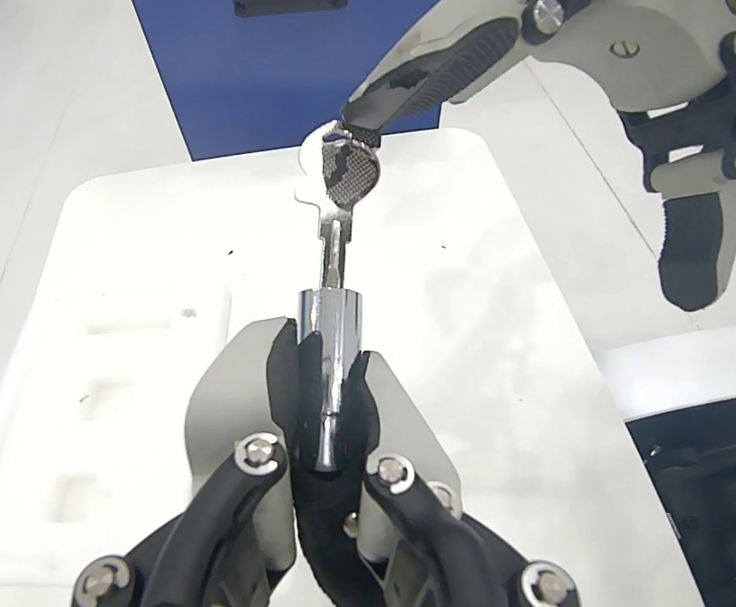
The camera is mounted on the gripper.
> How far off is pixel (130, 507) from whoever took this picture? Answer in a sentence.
The photo places pixel (130, 507) at a depth of 310 mm.
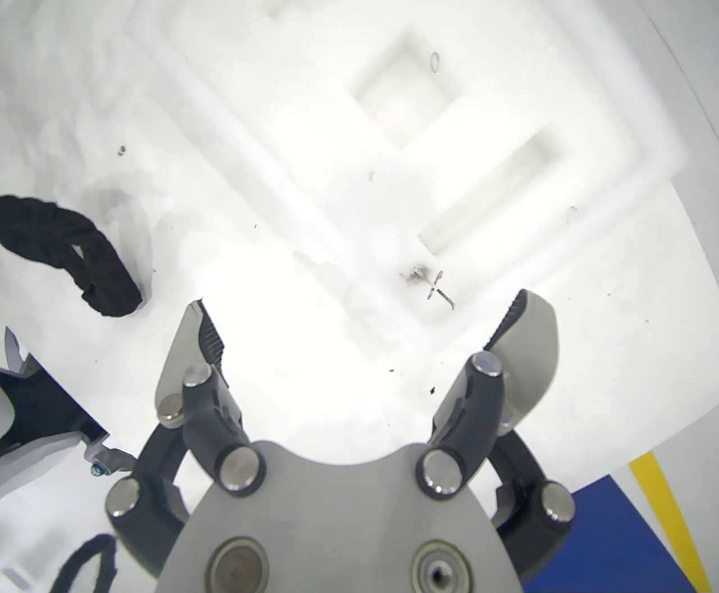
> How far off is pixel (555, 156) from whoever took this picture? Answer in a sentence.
The photo places pixel (555, 156) at a depth of 151 mm.
